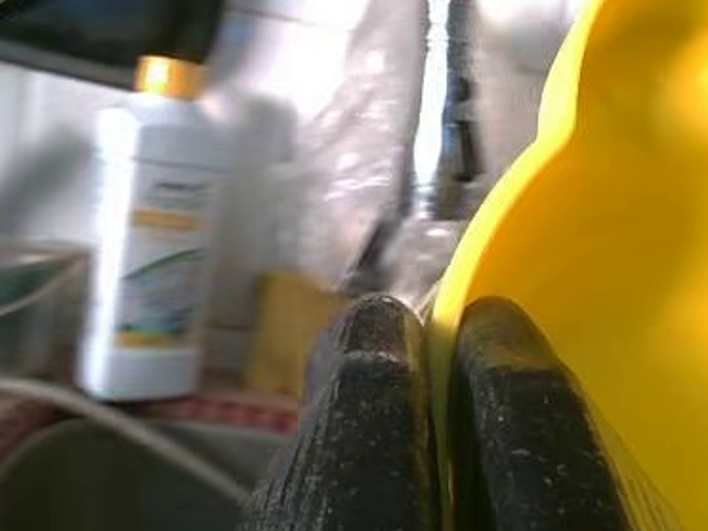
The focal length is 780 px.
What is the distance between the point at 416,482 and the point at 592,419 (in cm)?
1.8

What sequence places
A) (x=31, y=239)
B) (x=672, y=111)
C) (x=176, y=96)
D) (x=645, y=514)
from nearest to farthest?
(x=645, y=514) → (x=672, y=111) → (x=176, y=96) → (x=31, y=239)

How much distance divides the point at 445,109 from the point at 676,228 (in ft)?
0.815

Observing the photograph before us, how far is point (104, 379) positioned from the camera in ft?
1.612

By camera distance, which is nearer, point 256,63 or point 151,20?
point 151,20

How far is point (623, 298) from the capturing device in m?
0.150

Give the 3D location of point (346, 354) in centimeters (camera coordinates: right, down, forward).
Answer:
(-0.1, 0.9, 7.7)

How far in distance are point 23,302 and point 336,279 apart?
0.646ft

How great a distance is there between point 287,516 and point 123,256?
0.443 m

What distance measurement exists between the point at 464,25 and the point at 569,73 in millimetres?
283

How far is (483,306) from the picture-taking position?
0.093 m

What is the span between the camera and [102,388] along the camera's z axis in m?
0.492

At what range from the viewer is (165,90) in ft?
1.602

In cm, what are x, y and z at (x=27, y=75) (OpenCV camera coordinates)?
(-23.2, -13.5, 55.1)

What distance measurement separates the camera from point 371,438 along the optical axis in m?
0.064

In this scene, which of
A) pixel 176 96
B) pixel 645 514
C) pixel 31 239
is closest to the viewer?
pixel 645 514

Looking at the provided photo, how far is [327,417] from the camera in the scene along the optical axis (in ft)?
0.222

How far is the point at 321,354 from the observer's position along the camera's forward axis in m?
0.083

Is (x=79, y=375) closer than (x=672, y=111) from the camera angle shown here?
No

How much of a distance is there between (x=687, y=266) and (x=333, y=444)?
0.113m

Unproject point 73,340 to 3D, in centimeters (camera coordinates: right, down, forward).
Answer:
(-18.7, 5.0, 51.1)

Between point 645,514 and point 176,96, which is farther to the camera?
point 176,96

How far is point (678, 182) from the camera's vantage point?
5.83 inches
